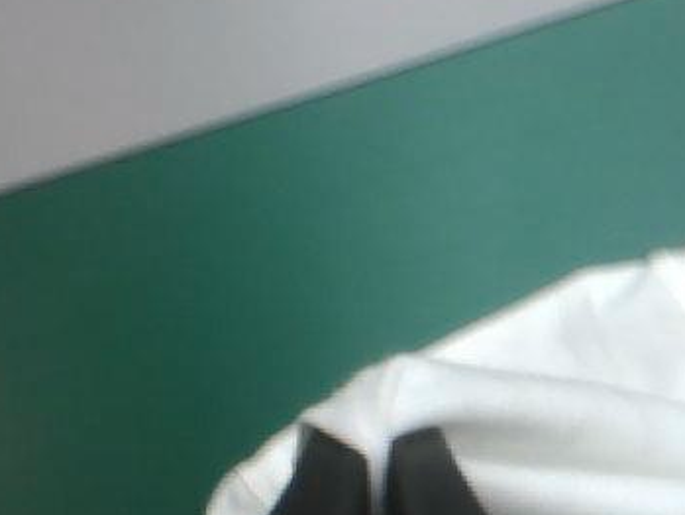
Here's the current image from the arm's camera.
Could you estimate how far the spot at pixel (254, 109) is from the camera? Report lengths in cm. 40.5 cm.
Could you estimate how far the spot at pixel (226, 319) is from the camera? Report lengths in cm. 36.2 cm.
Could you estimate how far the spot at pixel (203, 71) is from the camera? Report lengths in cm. 42.3 cm.
